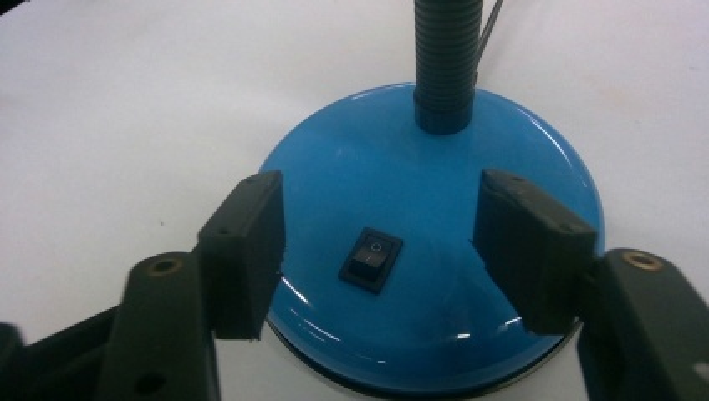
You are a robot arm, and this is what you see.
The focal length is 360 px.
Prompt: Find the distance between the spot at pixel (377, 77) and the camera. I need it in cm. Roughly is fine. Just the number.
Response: 22

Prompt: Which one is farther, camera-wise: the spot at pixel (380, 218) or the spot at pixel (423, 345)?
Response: spot at pixel (380, 218)

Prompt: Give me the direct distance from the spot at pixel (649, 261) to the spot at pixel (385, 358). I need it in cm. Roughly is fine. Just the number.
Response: 7

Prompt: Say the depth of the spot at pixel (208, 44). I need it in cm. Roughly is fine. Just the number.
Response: 28

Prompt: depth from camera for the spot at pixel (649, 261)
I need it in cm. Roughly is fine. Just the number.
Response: 7

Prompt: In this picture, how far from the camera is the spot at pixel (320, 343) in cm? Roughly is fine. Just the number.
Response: 11

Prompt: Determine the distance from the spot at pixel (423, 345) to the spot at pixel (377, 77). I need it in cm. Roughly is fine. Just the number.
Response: 16

